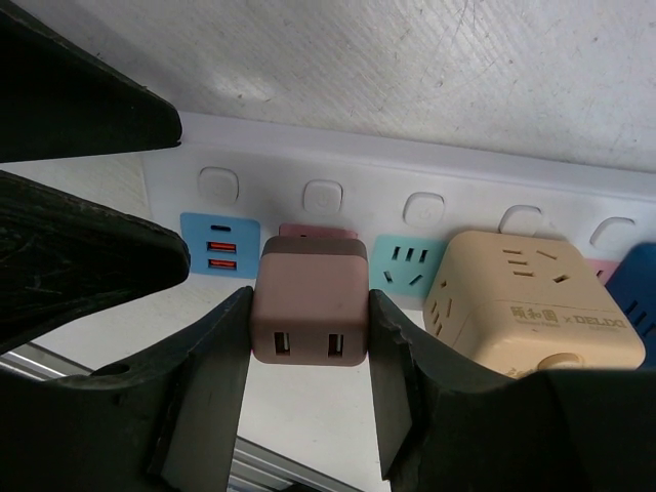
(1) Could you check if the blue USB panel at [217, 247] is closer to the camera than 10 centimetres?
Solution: Nope
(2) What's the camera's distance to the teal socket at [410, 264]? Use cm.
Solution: 18.3 centimetres
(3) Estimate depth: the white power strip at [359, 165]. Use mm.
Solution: 156 millimetres
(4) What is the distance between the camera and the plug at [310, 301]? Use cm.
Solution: 13.3 centimetres
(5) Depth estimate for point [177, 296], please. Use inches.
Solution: 9.5 inches
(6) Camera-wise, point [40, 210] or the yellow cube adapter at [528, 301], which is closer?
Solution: Point [40, 210]
